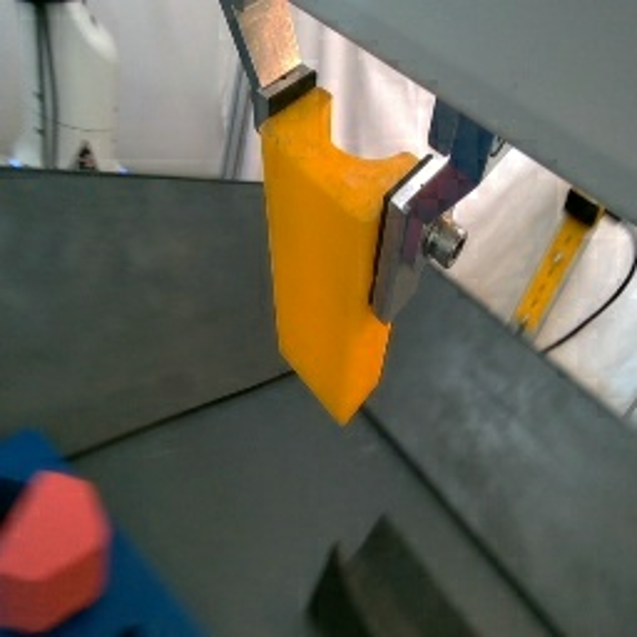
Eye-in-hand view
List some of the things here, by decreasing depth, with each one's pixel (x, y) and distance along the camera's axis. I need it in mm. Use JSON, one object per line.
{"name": "blue board", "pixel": [135, 603], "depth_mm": 264}
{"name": "red hexagonal block", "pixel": [55, 538], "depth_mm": 226}

